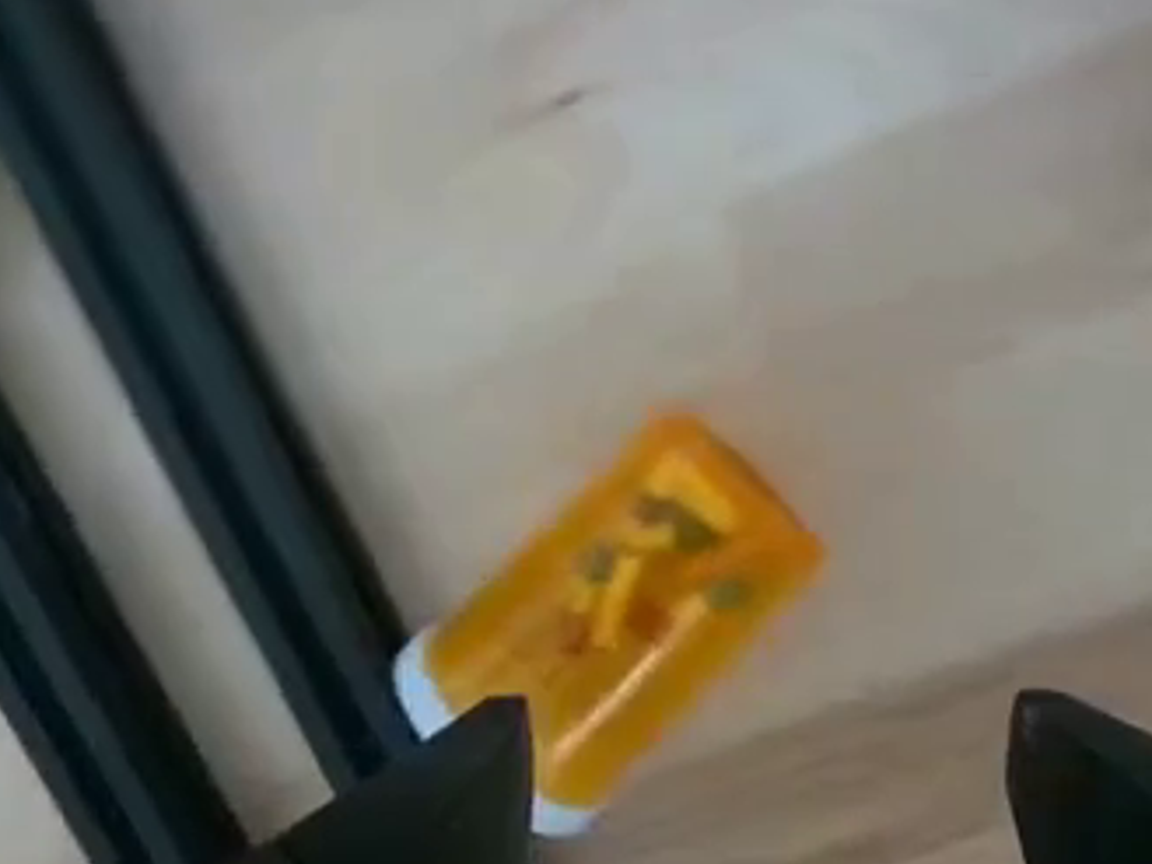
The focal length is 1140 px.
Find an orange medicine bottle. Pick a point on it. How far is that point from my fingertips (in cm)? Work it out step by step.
Where the fingertips would meet: at (770, 748), depth ≈ 11.0 cm
Orange medicine bottle: at (642, 589), depth ≈ 20.7 cm
Forward = object depth - fingertip depth = 20.7 - 11.0 = 9.7 cm
Right of the fingertips ≈ -1.4 cm
Down from the fingertips ≈ -1.2 cm
Straight-line distance = sqrt(forward^2 + right^2 + down^2) = sqrt(9.7^2 + (-1.4)^2 + (-1.2)^2) = 9.9 cm
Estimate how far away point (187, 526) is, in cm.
23.0
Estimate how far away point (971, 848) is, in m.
0.232
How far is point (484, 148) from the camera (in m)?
0.210
